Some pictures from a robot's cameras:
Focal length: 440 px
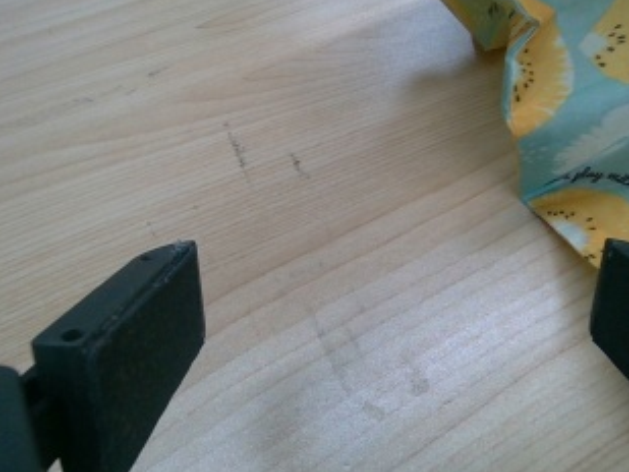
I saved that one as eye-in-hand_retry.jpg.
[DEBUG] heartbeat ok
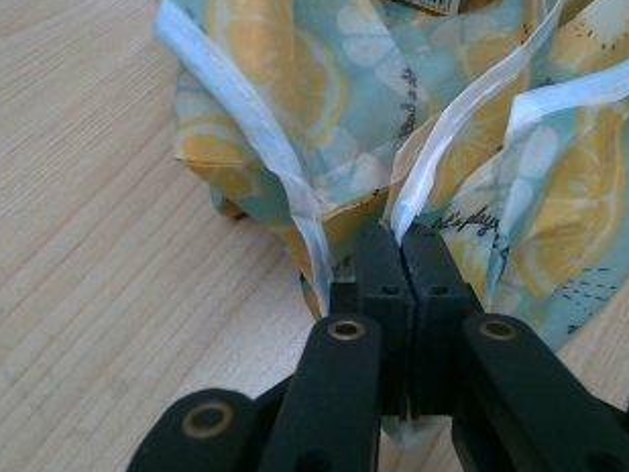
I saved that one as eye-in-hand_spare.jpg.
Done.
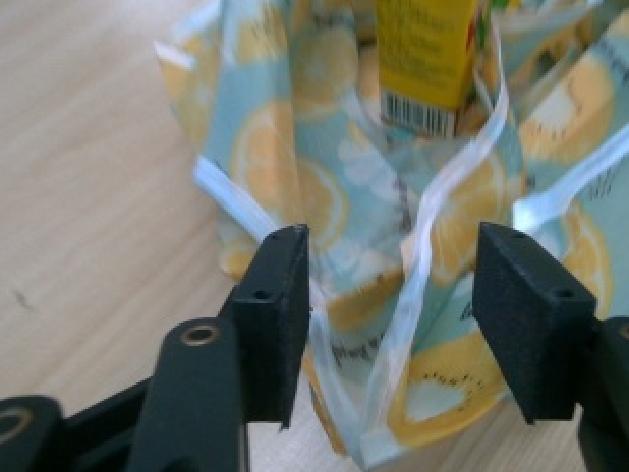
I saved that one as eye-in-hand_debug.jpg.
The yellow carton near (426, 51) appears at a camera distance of 7 inches.
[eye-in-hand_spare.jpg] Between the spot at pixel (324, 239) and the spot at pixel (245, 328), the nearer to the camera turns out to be the spot at pixel (324, 239).
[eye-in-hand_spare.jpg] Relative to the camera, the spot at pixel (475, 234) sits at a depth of 4 inches.
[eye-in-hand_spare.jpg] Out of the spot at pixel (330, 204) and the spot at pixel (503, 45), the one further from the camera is the spot at pixel (503, 45).
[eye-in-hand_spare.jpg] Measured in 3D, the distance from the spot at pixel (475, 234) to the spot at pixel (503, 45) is 4 inches.
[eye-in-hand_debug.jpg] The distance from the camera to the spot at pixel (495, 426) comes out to 6 inches.
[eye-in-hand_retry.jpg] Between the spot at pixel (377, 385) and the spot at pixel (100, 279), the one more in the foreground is the spot at pixel (377, 385).
